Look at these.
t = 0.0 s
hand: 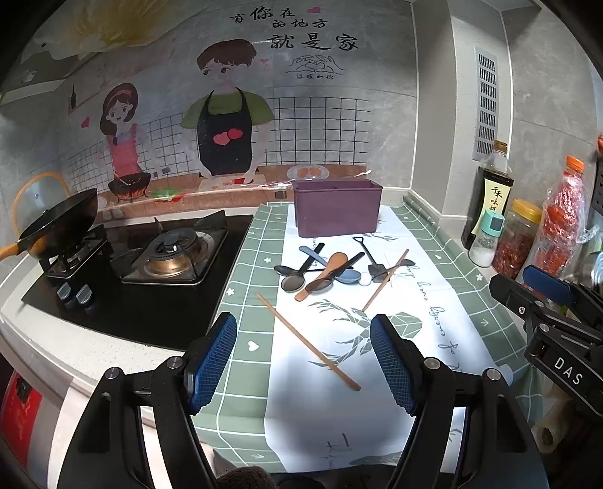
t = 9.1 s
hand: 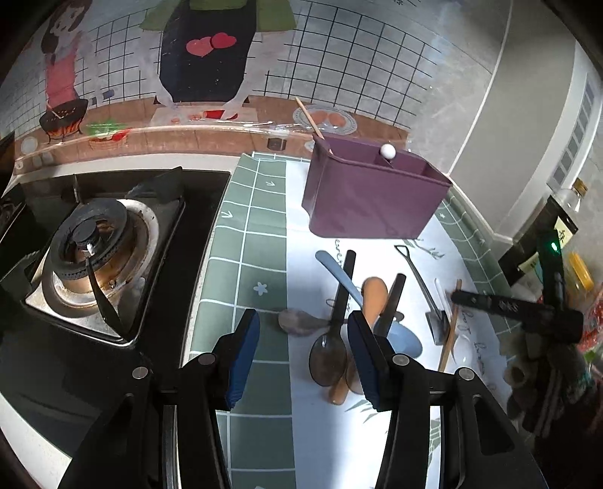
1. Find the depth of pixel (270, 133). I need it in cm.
approximately 36.9 cm
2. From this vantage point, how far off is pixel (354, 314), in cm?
approximately 10.7 cm
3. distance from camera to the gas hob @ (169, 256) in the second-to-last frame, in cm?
approximately 38.9 cm
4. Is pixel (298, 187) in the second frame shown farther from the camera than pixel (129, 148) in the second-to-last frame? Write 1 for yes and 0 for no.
0
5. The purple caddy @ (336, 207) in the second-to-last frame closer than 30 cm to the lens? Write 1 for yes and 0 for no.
0
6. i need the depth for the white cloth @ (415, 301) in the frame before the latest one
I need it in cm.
approximately 32.7 cm
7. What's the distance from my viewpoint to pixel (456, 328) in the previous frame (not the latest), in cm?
approximately 27.3 cm
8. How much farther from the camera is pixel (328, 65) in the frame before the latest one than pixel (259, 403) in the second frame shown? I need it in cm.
30.3 cm
